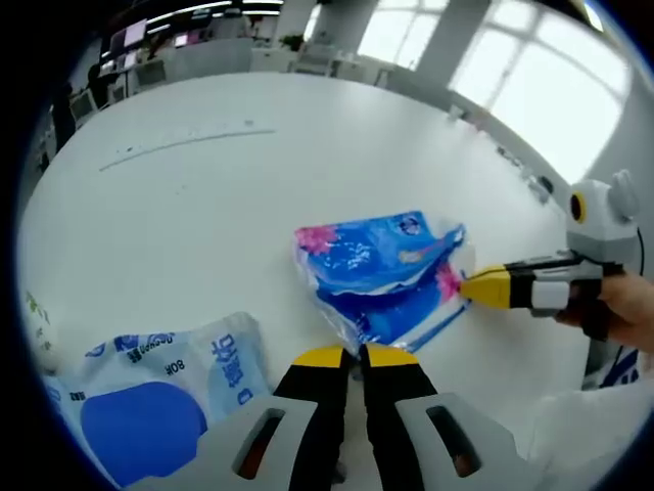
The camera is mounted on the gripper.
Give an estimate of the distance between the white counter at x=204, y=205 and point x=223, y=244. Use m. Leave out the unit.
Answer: 0.050
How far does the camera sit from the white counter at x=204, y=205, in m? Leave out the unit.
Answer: 0.156
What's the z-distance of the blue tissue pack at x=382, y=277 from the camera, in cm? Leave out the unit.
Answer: 14.7
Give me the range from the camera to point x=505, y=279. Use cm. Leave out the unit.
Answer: 13.4
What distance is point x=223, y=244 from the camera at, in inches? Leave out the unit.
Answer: 5.6
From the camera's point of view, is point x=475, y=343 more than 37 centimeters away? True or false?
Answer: False.
